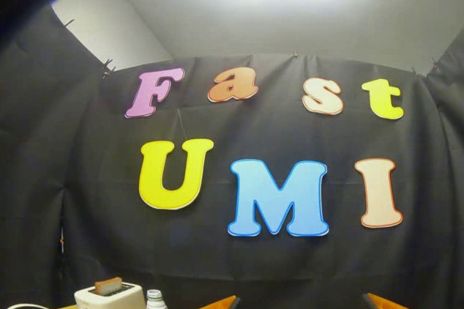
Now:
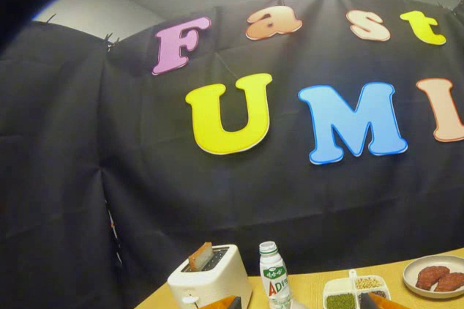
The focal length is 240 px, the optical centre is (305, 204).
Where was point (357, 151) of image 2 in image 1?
[274, 230]
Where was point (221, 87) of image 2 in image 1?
[170, 145]
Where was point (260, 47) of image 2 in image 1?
[214, 111]
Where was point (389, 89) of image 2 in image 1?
[321, 169]
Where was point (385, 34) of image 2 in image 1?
[337, 107]
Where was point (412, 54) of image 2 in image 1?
[360, 129]
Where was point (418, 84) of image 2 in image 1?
[356, 164]
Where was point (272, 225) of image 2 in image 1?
[185, 280]
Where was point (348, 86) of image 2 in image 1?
[280, 163]
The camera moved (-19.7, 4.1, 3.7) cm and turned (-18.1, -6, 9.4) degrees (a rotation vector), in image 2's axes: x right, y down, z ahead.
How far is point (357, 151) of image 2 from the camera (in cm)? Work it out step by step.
In image 1: (274, 230)
Lens distortion: too large to triangulate
Depth ≈ 74.7 cm
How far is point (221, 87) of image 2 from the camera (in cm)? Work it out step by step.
In image 1: (170, 145)
Lens distortion: too large to triangulate
Depth ≈ 70.0 cm
